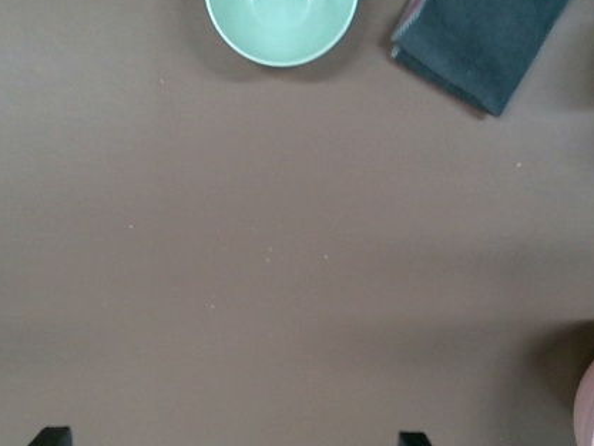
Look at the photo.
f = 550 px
Q1. Depth estimate for the spot at <97, 442>, please. (Unit: centimeters) Just the number.
A1. 54.0

Q2. Find the depth of the spot at <502, 292>. (Unit: centimeters) Just the number.
A2. 53.3

Q3. The spot at <144, 178> and the spot at <97, 442>: distance? (Unit: centimeters) Just the number.
A3. 27.2

Q4. Please report the distance between the lens and the spot at <144, 178>. (Unit: centimeters) Just the number.
A4. 50.2

Q5. how far away is the spot at <502, 292> from the spot at <201, 52>
(Unit: centimeters) Just the number.
A5. 35.8

Q6. Find the distance between the spot at <201, 52> and the camera. (Unit: centimeters) Just the number.
A6. 48.7

